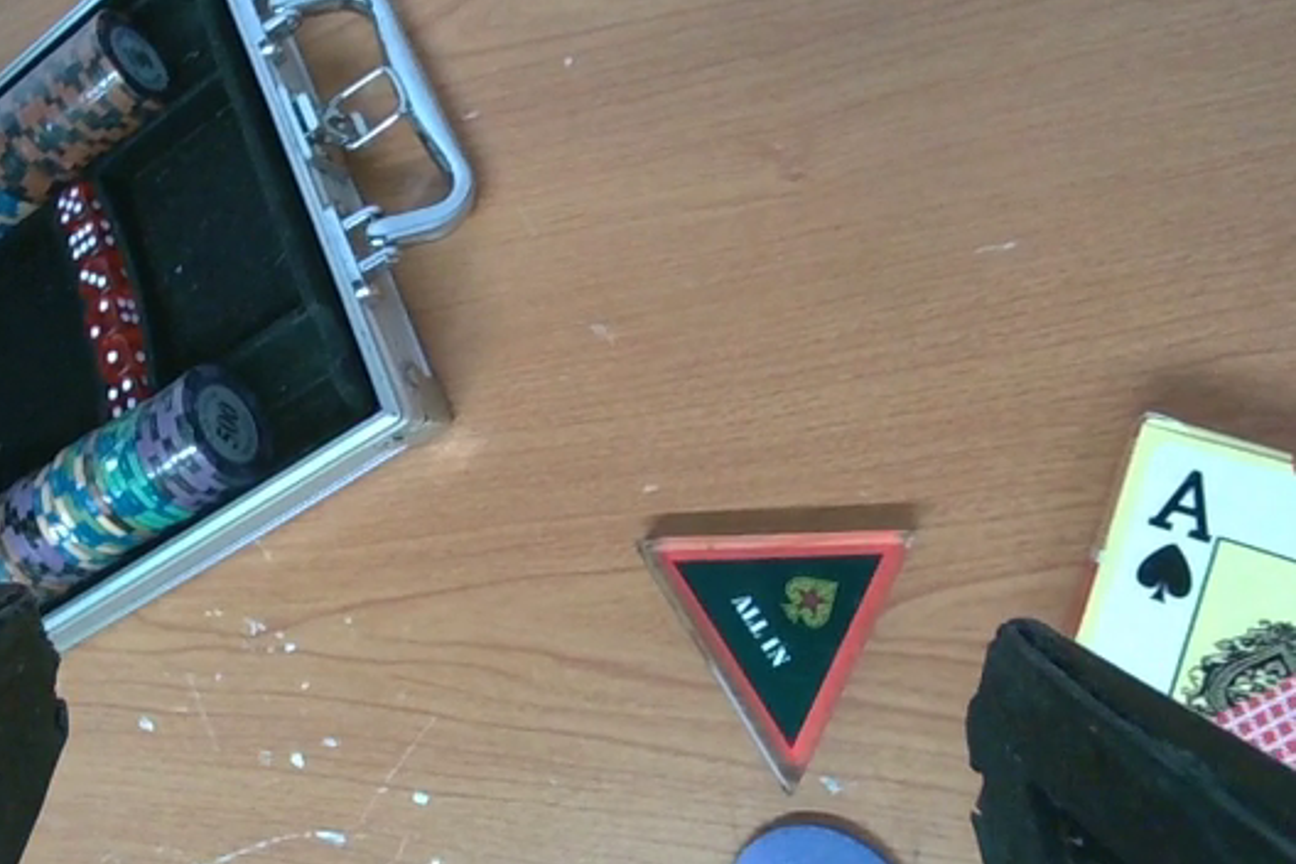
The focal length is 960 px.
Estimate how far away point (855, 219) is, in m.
0.25
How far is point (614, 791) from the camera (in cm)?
25.3
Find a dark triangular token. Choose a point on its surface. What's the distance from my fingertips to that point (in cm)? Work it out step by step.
Where the fingertips would meet: pixel (524, 642), depth ≈ 9.6 cm
Dark triangular token: pixel (781, 607), depth ≈ 23.9 cm
Forward = object depth - fingertip depth = 23.9 - 9.6 = 14.3 cm
Right of the fingertips ≈ 6.6 cm
Down from the fingertips ≈ 4.1 cm
Total distance = √(forward² + right² + down²) = √(14.3² + 6.6² + 4.1²) = 16.3 cm
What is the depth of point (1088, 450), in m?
0.22
